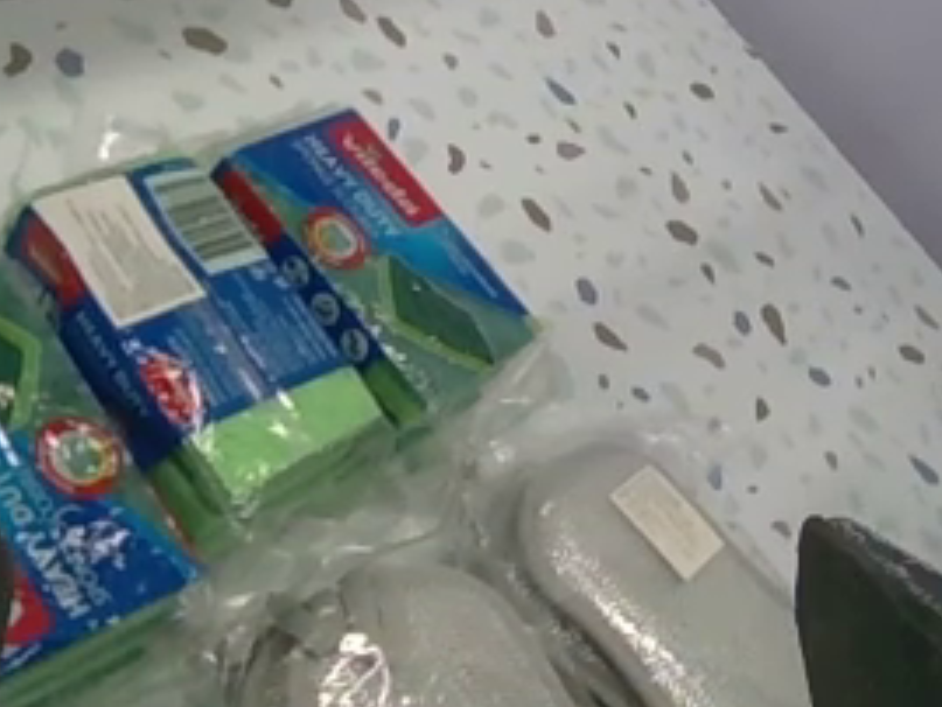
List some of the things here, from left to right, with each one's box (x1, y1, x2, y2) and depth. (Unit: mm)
1. blue green package: [7, 154, 389, 550]; 413 mm
2. blue green package: [214, 108, 536, 427]; 480 mm

